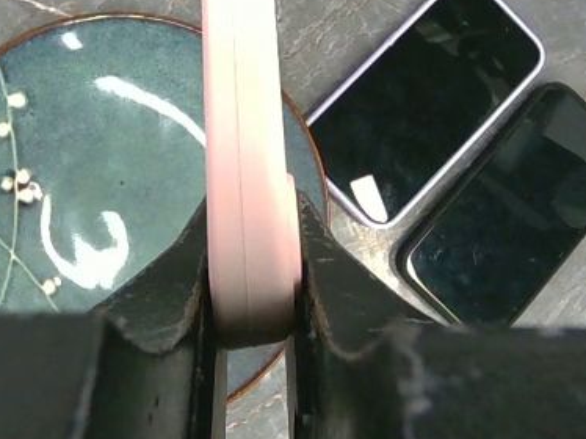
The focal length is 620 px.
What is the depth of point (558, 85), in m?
0.36
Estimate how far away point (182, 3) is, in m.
0.35
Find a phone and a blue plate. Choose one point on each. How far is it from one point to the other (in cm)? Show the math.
Phone: pixel (409, 112), depth ~ 34.7 cm
Blue plate: pixel (55, 181), depth ~ 32.2 cm
Difference in the image plane ~ 19.5 cm
Depth difference = 34.7 - 32.2 = 2.5 cm
Total distance = sqrt(difference in the image plane**2 + depth difference**2) = sqrt(19.5**2 + 2.5**2) = 19.7 cm
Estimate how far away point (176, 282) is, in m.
0.09
